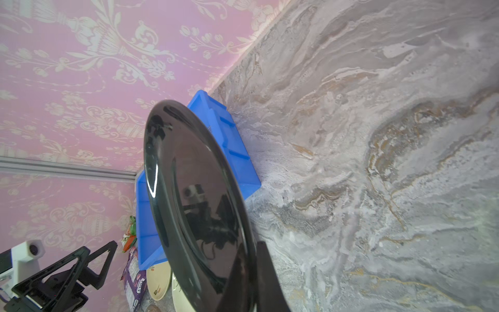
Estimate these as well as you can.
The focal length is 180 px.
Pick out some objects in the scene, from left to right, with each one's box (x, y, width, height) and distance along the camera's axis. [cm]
- purple snack bag: [121, 247, 26, 65]; 56.4 cm
- blue plastic bin: [136, 171, 31, 99]; 44.9 cm
- beige plate: [146, 261, 26, 40]; 52.9 cm
- blue plastic bin: [188, 90, 73, 109]; 34.0 cm

